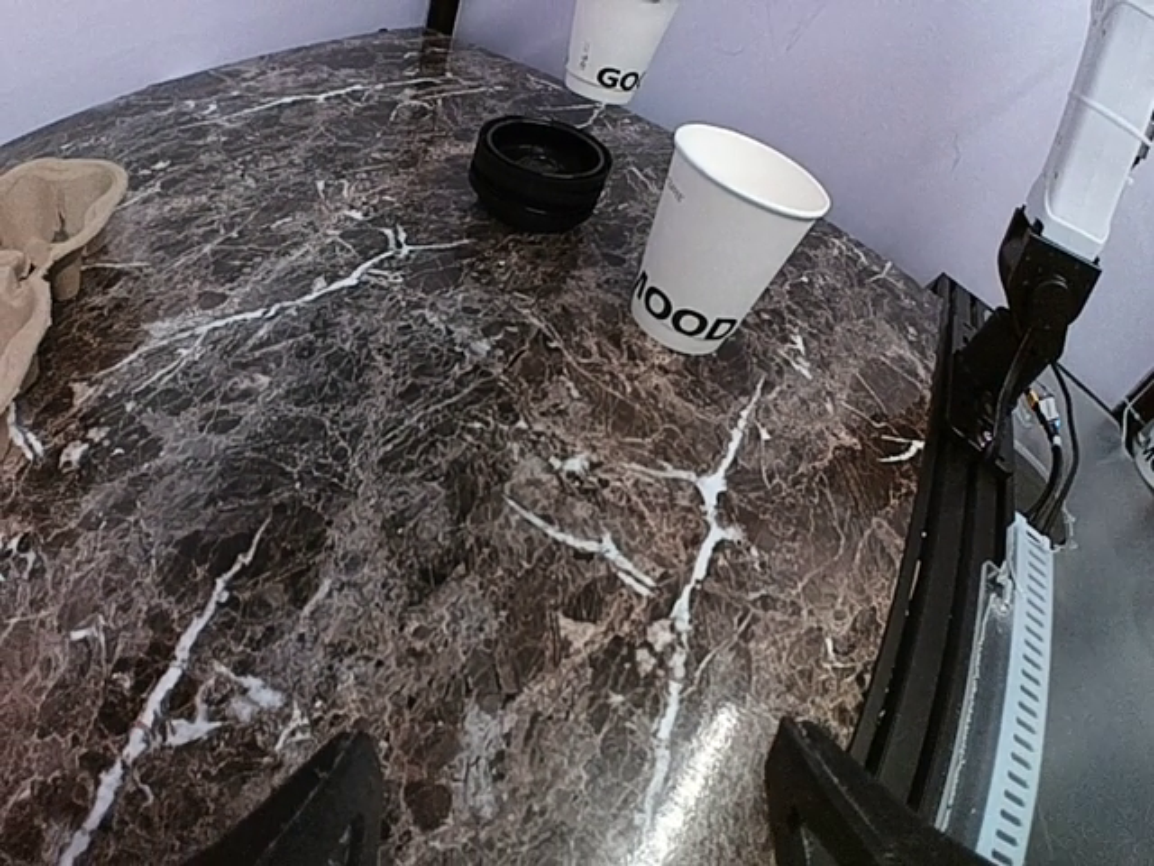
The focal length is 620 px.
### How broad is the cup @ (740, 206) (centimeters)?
7.0 cm.

